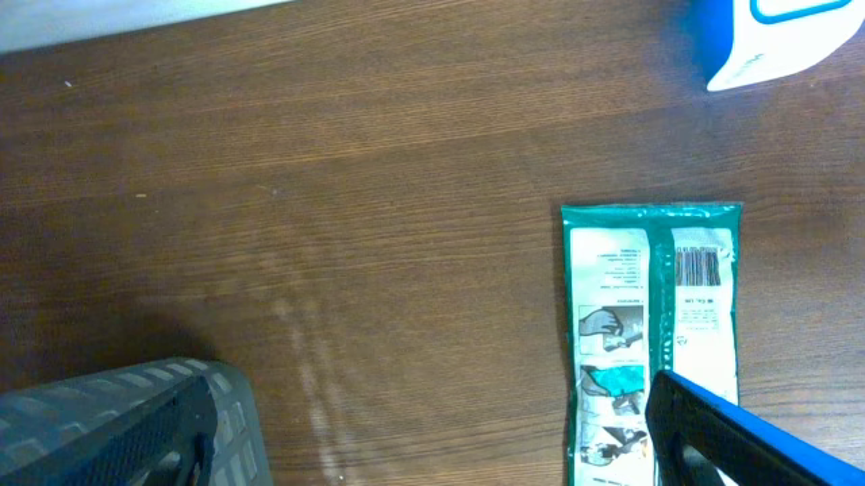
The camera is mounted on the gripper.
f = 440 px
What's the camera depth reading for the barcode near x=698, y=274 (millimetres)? 346 mm
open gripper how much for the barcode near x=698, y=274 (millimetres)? 34 mm
